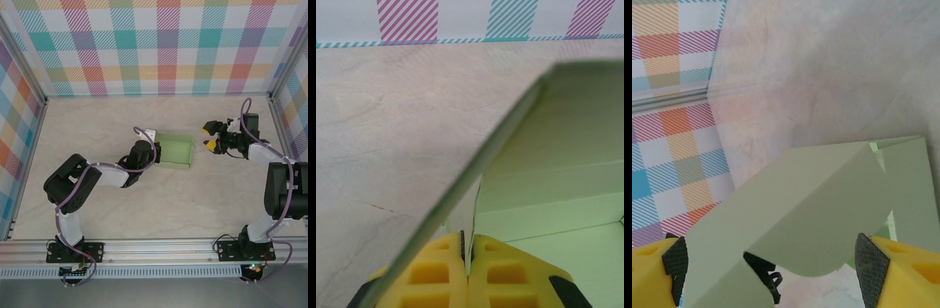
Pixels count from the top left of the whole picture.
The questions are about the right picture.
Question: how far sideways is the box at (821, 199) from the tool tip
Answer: 2.9 cm right

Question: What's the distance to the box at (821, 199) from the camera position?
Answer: About 14.3 cm

